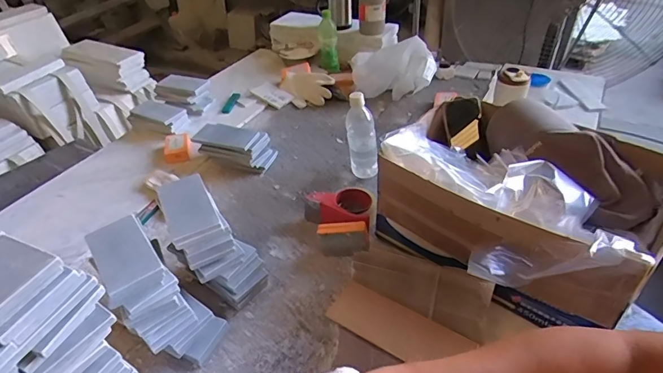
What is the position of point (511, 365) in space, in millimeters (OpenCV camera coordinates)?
(129, 128, 304)

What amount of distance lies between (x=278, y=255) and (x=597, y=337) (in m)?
0.612

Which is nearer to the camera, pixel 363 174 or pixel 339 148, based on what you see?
pixel 363 174

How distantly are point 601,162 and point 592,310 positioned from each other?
0.774 ft

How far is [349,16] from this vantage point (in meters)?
1.553

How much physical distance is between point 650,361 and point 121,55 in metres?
2.481

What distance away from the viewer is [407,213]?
0.729m

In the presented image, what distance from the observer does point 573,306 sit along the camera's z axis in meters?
0.599

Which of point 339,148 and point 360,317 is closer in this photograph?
point 360,317

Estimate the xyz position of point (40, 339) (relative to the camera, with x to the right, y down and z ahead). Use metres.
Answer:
(-0.250, 0.132, 0.367)

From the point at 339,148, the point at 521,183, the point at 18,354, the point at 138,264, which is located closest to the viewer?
the point at 18,354

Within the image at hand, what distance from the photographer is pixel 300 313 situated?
73.4 centimetres

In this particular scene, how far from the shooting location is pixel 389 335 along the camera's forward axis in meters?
0.595

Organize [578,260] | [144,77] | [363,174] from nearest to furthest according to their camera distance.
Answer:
[578,260], [363,174], [144,77]

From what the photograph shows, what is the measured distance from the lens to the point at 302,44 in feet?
5.199

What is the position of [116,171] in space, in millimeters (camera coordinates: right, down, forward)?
(-551, -38, 1094)

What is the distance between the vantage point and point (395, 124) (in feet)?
3.938

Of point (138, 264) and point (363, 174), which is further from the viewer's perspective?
point (363, 174)

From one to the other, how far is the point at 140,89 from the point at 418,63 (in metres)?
1.694

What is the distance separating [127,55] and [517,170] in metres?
2.145

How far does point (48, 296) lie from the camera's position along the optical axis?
1.217 feet

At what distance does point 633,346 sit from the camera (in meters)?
0.301

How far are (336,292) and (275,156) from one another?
449 millimetres
